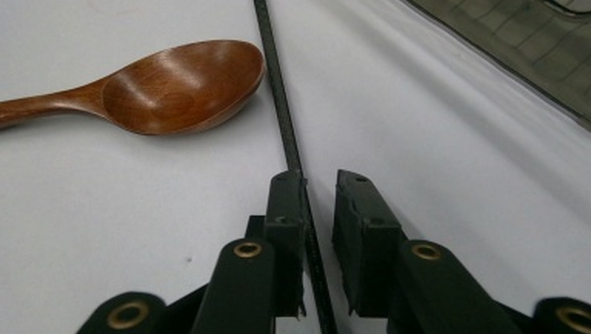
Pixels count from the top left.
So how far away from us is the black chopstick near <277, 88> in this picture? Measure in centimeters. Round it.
14 centimeters
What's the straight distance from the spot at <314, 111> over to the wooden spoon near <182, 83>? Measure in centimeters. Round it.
5 centimeters
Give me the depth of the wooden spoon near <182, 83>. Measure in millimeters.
129 millimeters
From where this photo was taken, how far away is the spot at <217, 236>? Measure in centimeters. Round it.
11 centimeters
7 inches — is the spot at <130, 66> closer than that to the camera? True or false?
True
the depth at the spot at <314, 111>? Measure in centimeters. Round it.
13 centimeters
